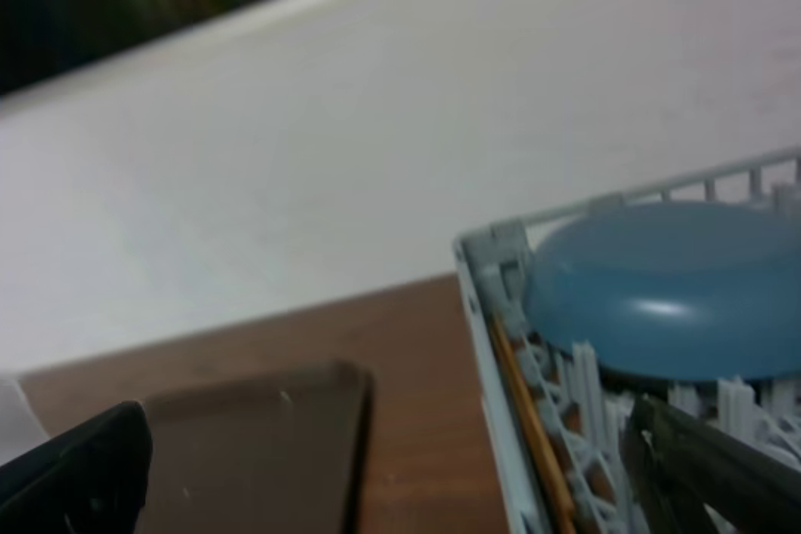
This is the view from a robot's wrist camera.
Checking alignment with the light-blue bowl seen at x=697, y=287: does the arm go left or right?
Should be right.
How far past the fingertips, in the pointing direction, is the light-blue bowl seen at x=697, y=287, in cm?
That'd be 17.1cm.
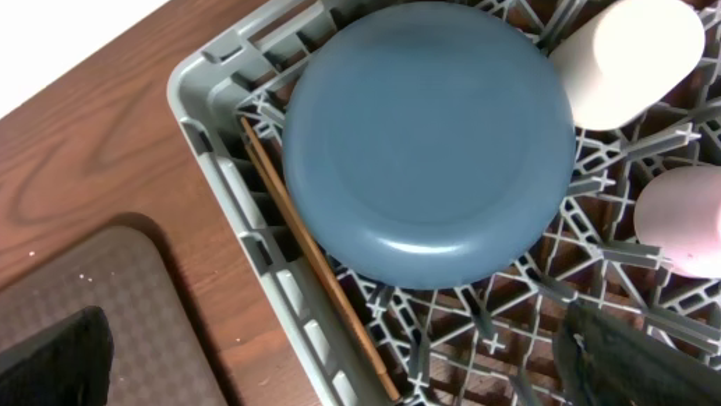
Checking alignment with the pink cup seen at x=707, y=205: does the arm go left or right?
Should be right.
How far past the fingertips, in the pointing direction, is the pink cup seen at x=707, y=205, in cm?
That'd be 15.1cm.
